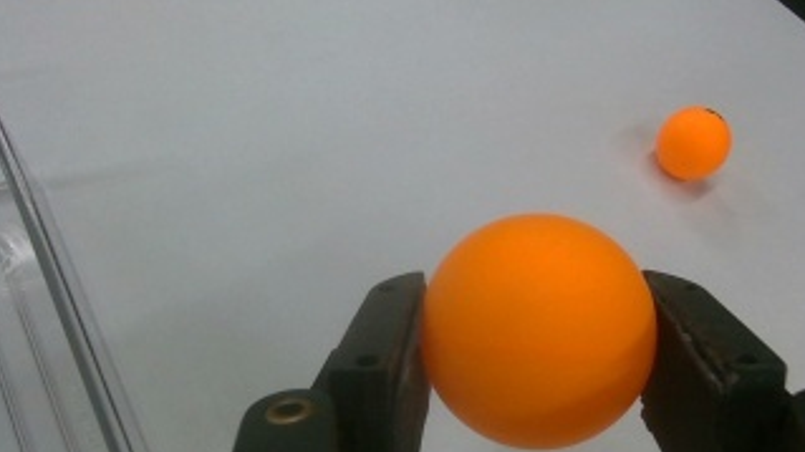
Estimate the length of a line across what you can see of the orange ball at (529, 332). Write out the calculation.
Real size ≈ 3.5 cm
Edge pixels: (422, 332), (654, 332)
Size in pixels = 654 − 422 = 232 px
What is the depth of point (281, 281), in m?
0.22
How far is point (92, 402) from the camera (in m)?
0.17
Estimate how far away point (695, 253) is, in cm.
29.2
